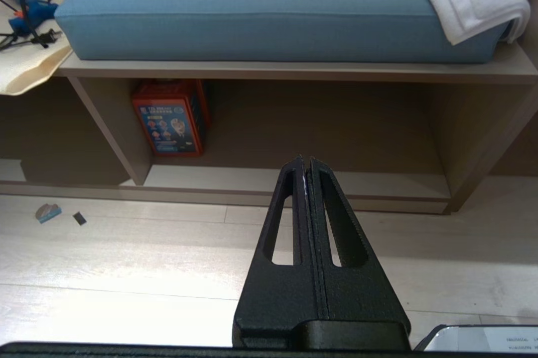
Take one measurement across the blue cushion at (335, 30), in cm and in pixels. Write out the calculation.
Physical size ≈ 69.1 cm
Opposite edges: (61, 27), (503, 32)
Size in pixels = sqrt((503 - 61)^2 + (32 - 27)^2) = 442 px
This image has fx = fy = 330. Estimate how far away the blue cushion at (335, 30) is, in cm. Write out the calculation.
Distance from the camera = focal length * physical size / size in pixels = 330 * 69.1 / 442 = 51.6 cm
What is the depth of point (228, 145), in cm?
90.5
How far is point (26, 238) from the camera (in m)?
0.835
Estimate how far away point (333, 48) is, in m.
0.525
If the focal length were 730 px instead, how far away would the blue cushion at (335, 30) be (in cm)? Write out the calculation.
Distance from the camera = focal length * physical size / size in pixels = 730 * 69.1 / 442 = 114.1 cm
